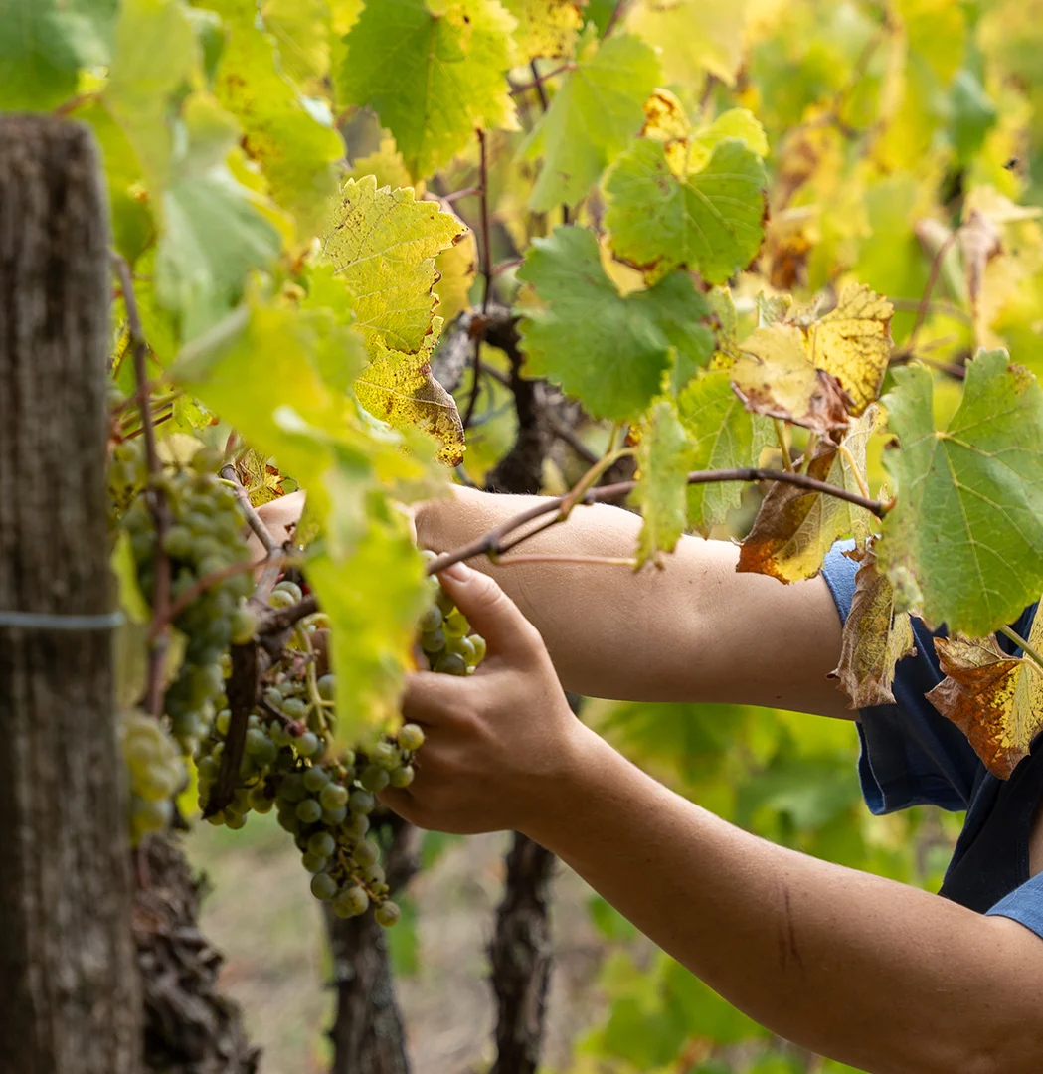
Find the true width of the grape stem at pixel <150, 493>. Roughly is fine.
6 millimeters
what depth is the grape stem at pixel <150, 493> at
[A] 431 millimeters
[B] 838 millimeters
B
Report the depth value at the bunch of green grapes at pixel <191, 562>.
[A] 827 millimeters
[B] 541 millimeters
A
